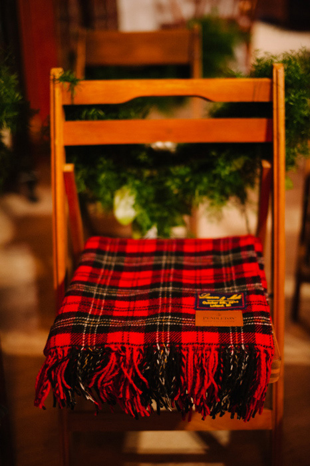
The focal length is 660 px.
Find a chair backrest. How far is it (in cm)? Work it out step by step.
Pixel: (172, 134)
Edge pixels: (52, 134), (284, 162)
Apparent span = √((284 − 52)² + (162 − 134)²) = 234 px
Physical span ≈ 47.8 cm
Depth = focal length × physical span ÷ apparent span = 660 × 47.8 ÷ 234 = 134.8 cm
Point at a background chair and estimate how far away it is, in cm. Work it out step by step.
Pixel: (141, 51)
Edge pixels: (77, 47), (201, 55)
Apparent span = √((201 − 77)² + (55 − 47)²) = 124 px
Physical span ≈ 38.6 cm
Depth = focal length × physical span ÷ apparent span = 660 × 38.6 ÷ 124 = 205.5 cm
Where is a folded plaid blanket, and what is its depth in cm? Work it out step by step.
Pixel: (163, 329)
Edge pixels: (47, 343), (269, 315)
Apparent span = √((269 − 47)² + (343 − 315)²) = 224 px
Physical span ≈ 39.9 cm
Depth = focal length × physical span ÷ apparent span = 660 × 39.9 ÷ 224 = 117.6 cm
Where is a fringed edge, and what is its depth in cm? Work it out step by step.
Pixel: (160, 379)
Edge pixels: (38, 377), (268, 381)
Apparent span = √((268 − 38)² + (381 − 377)²) = 230 px
Physical span ≈ 39.9 cm
Depth = focal length × physical span ÷ apparent span = 660 × 39.9 ÷ 230 = 114.5 cm
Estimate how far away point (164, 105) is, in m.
2.098
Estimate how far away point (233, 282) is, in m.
1.277
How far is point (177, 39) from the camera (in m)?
2.043
